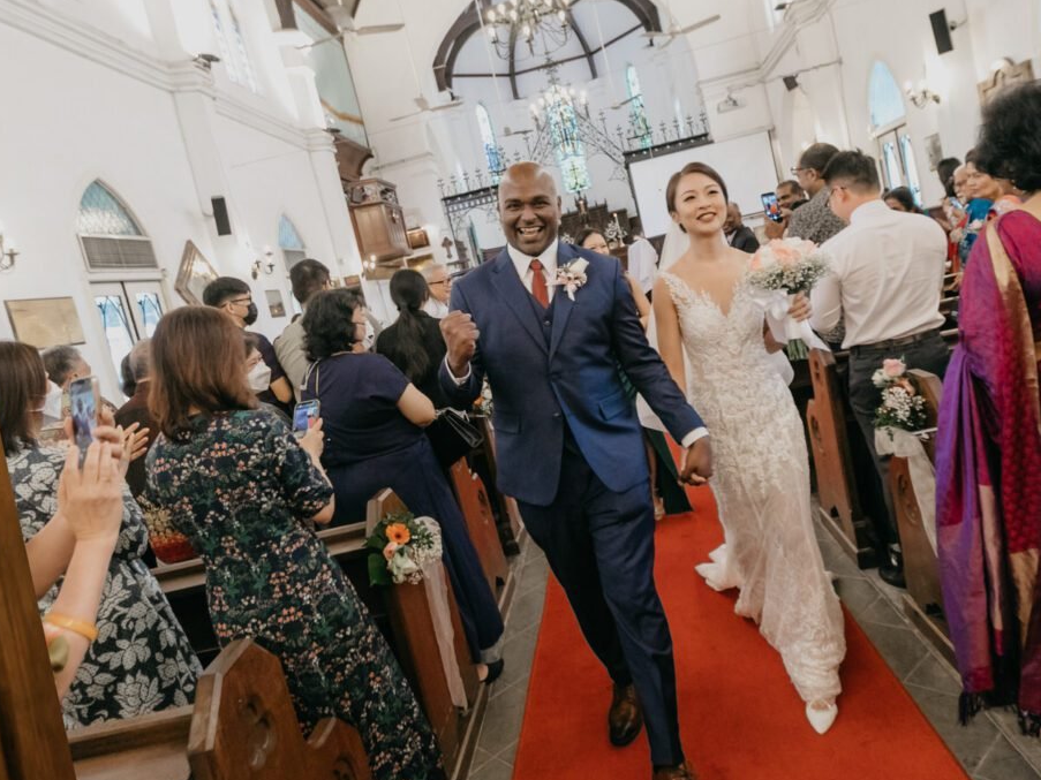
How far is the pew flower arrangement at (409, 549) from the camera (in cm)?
266.0
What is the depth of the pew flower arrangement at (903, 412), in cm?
288.7
